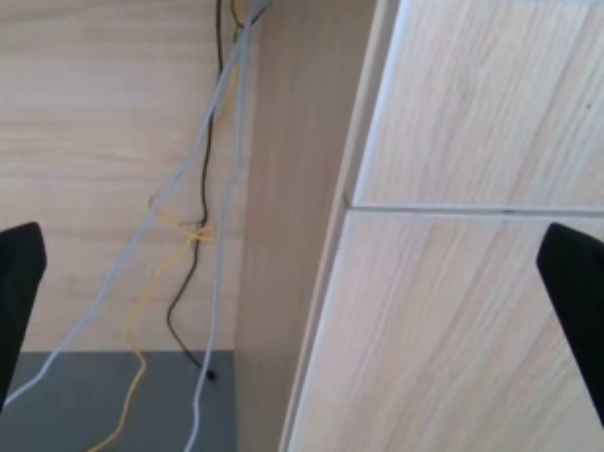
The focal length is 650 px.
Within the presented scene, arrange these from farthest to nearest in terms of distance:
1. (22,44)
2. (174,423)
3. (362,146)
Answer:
(174,423)
(22,44)
(362,146)

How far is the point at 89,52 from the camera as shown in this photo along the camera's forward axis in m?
0.795

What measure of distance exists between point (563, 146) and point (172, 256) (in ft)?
2.543

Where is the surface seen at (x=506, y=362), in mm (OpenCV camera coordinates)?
(160, 109, 511)

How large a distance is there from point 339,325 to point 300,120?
6.18 inches

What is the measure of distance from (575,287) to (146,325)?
1.108 m

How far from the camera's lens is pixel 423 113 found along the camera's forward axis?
33.9cm

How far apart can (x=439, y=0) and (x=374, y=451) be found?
16.57 inches

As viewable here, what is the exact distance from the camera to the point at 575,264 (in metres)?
0.124

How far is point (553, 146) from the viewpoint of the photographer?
36.1cm

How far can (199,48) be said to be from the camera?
799 millimetres

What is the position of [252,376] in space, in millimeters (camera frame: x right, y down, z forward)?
(-64, 201, 832)

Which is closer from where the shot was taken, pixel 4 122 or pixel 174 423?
pixel 4 122

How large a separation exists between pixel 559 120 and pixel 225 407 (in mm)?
932

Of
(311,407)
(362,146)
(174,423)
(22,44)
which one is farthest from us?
(174,423)

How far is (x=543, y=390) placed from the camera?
54.4 cm

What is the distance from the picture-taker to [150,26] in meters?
0.777

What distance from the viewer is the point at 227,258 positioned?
3.462ft

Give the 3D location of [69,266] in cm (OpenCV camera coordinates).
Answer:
(-38.8, 7.0, 104.8)

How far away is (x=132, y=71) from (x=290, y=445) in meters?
0.510

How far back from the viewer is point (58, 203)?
0.954 m

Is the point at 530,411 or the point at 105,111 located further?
the point at 105,111

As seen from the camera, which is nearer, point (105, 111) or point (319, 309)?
point (319, 309)
